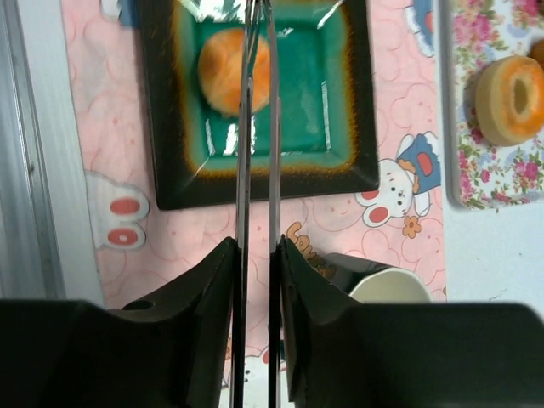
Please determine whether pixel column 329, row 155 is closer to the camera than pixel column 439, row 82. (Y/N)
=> Y
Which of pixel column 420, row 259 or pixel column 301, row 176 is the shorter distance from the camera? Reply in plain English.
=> When pixel column 420, row 259 and pixel column 301, row 176 are compared by distance to the camera, the closer is pixel column 301, row 176.
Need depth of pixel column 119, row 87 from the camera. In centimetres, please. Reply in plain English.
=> The distance between the lens and pixel column 119, row 87 is 27.1cm.
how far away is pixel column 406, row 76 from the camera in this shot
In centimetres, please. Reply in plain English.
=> In this image, the depth of pixel column 406, row 76 is roughly 35.9cm.
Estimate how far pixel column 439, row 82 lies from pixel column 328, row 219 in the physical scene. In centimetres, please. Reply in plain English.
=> Pixel column 439, row 82 lies at a distance from pixel column 328, row 219 of about 20.8cm.
